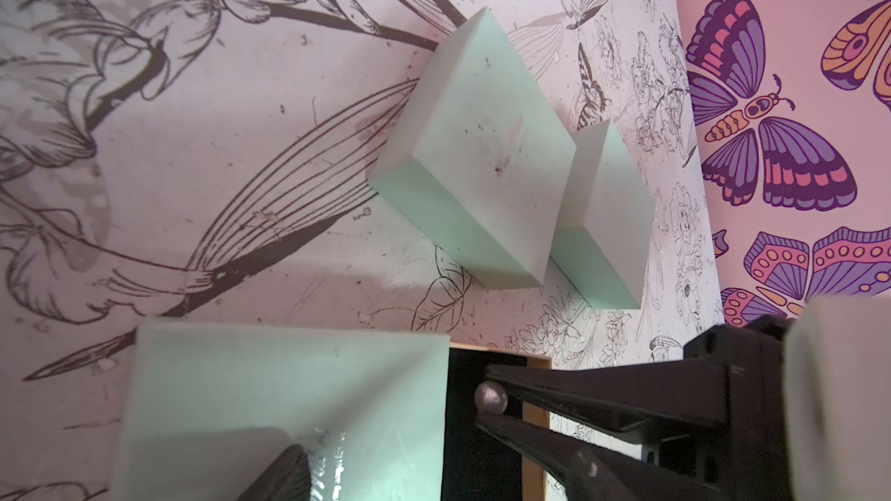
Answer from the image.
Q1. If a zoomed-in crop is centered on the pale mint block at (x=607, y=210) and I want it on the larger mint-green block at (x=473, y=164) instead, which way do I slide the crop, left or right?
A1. left

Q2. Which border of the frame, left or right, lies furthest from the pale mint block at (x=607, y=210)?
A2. left

